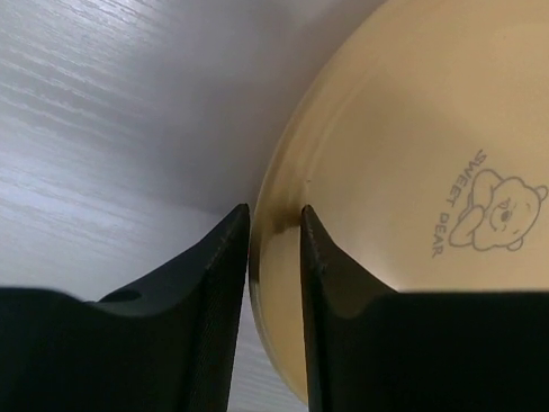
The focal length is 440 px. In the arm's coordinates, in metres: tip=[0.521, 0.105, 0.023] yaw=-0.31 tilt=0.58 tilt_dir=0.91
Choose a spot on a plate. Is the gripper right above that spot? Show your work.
Plate: at (470, 170)
Going straight down, the gripper lands at: (272, 211)
Offset right in the picture ≈ 0.072 m
Offset up in the picture ≈ 0.011 m
Picture right, in the arm's axes = (cos(yaw), sin(yaw)) = (cos(-0.31), sin(-0.31)) = (0.952, -0.305)
Picture up, in the arm's axes = (-sin(yaw), cos(yaw)) = (0.305, 0.952)
Move = offset right × picture right + offset up × picture up = 0.072 × (0.952, -0.305) + 0.011 × (0.305, 0.952) = (0.072, -0.011) m
Target = tip + move = (0.521, 0.105) + (0.072, -0.011) = (0.593, 0.094) m
Length of the move = √(0.072² + (-0.011)²) = 0.073 m
Lined up (within 0.02 m)? 0.073 ≥ 0.02, so no
